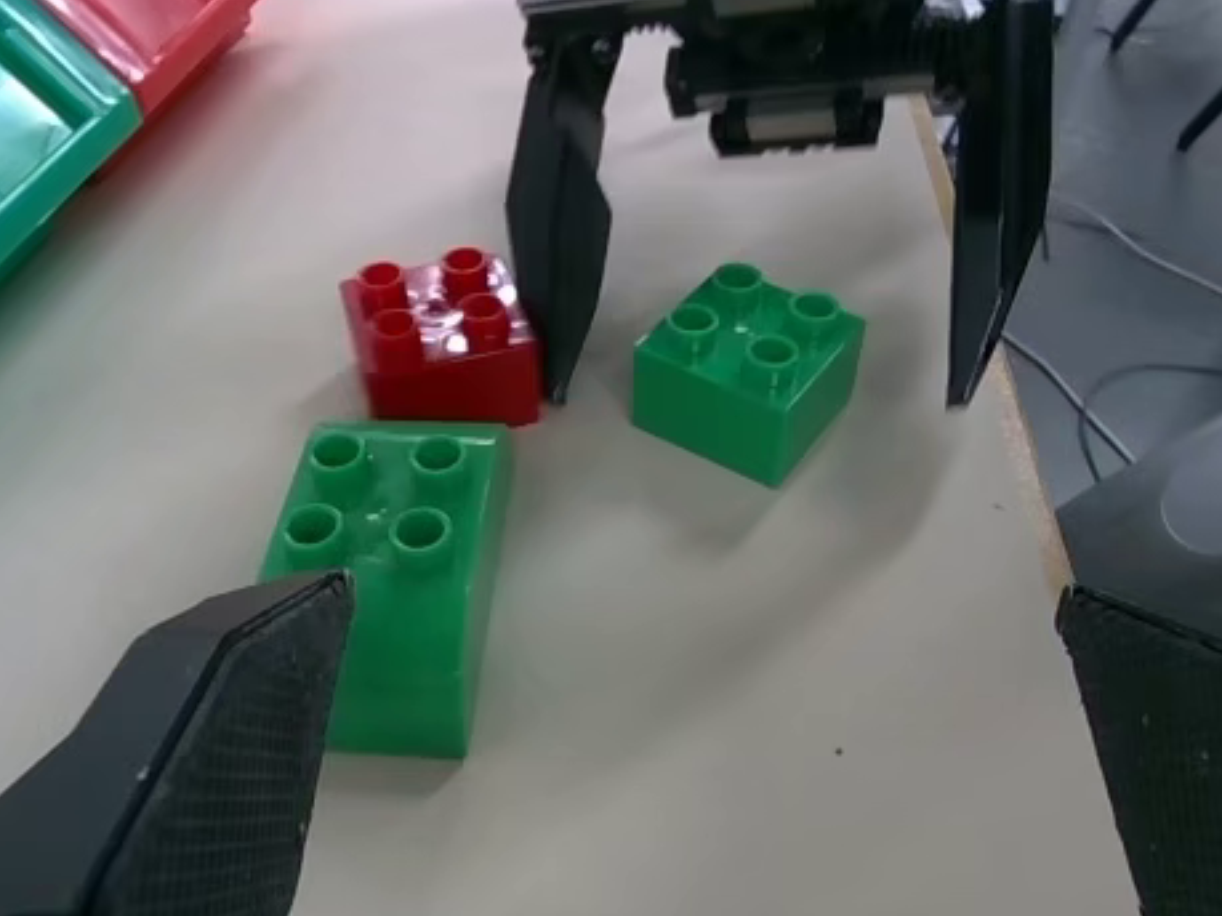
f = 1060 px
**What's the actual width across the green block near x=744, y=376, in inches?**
Around 1.5 inches

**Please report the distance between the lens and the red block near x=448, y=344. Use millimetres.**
Around 194 millimetres

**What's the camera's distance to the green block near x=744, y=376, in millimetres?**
Around 184 millimetres

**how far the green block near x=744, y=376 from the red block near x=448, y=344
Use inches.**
Around 2.2 inches

